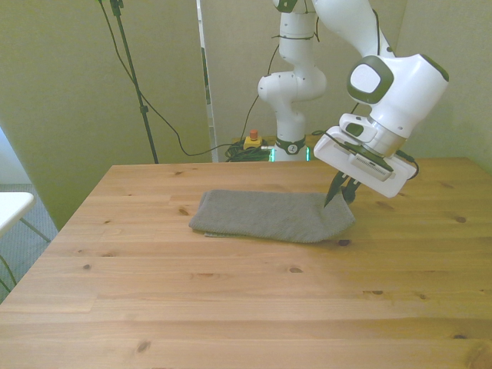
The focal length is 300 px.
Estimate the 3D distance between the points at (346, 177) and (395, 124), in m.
0.15
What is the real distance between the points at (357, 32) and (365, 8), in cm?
5.0
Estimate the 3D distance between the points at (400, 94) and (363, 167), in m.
0.16
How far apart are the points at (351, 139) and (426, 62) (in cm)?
17.5
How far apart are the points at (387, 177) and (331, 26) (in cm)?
37.2
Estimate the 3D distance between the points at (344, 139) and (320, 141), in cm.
4.7
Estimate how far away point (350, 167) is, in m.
0.63
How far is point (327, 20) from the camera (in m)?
0.69
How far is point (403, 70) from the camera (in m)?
0.54
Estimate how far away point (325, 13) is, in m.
0.68
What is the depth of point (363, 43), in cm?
71.1
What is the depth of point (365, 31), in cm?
69.3
